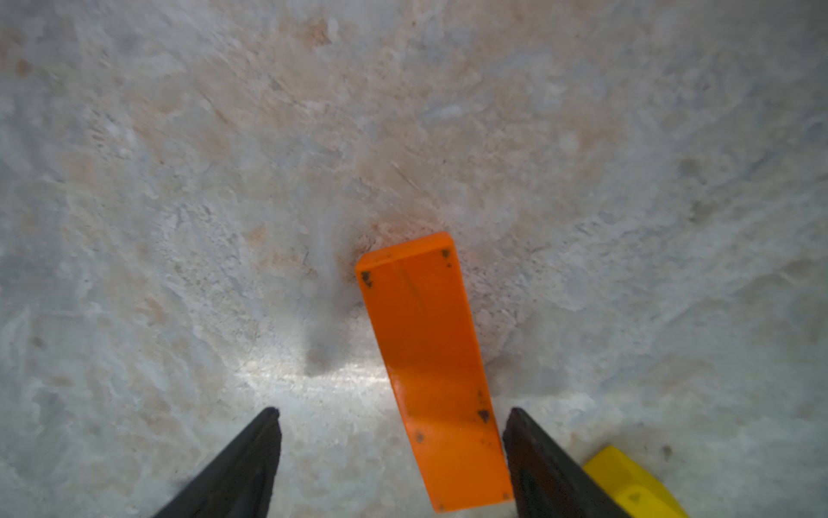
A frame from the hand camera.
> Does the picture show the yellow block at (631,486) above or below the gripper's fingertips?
The yellow block at (631,486) appears below the gripper's fingertips in the picture.
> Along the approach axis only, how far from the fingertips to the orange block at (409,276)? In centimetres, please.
1.0 cm ahead.
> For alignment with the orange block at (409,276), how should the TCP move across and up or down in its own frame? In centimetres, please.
Shift 0.3 cm to the right and 4.6 cm up.
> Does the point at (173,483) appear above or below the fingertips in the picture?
The point at (173,483) appears below the fingertips in the picture.
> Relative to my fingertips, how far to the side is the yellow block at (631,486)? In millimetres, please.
Maybe 77 mm to the right.
